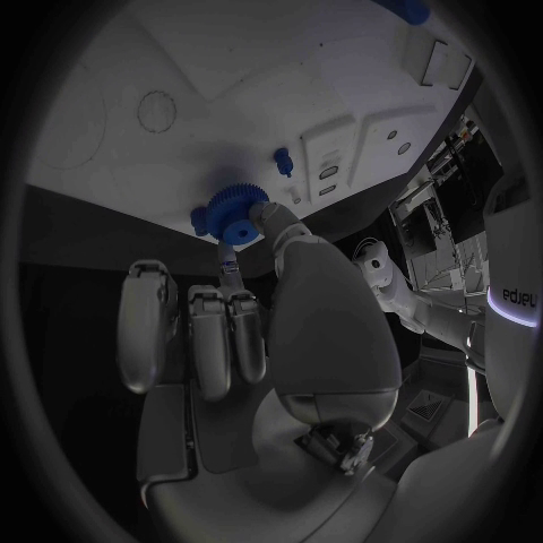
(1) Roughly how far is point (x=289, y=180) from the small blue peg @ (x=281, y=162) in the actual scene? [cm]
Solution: ~4.6 centimeters
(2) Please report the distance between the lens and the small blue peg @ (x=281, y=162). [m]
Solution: ~0.121 meters
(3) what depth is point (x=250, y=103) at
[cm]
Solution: ~7.5 centimeters
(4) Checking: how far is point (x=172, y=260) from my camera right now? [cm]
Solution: ~23.7 centimeters
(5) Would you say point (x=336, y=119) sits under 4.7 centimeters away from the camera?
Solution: no
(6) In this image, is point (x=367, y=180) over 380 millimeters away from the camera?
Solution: no
